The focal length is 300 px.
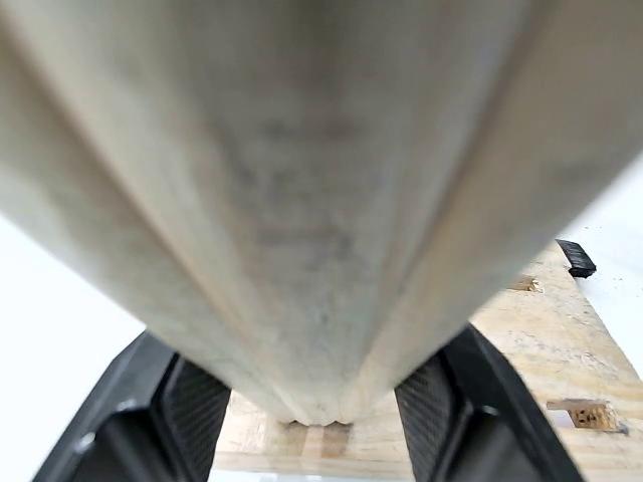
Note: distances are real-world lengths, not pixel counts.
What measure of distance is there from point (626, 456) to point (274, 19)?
16.5cm

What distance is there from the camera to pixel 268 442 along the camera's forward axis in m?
0.100

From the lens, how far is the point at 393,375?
68 millimetres

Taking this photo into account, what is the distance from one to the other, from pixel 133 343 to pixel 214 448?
0.105 ft

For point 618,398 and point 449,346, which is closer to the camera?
point 449,346

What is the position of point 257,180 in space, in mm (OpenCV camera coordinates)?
(-7, -8, 34)

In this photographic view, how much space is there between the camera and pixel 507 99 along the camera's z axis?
0.100ft

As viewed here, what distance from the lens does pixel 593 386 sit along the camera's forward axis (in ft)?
0.386

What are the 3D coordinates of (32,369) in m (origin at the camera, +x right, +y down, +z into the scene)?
(-0.141, 0.055, 0.147)

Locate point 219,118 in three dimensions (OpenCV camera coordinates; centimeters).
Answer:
(-1.0, -1.3, 3.0)

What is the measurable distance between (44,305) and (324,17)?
0.706 feet

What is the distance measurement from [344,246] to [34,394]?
181 mm

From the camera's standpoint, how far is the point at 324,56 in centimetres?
2.7

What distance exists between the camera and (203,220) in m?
0.037

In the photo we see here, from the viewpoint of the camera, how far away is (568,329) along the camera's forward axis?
13.4 centimetres

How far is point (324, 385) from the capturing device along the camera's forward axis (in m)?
0.069

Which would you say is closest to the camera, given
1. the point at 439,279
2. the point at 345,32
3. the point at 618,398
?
the point at 345,32

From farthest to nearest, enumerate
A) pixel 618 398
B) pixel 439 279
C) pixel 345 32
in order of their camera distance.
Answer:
pixel 618 398, pixel 439 279, pixel 345 32

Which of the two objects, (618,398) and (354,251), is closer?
(354,251)

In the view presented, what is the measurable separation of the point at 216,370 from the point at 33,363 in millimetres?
147

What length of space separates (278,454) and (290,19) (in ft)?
0.366

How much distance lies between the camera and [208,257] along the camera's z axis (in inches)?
1.65

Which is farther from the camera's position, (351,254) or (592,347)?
(592,347)
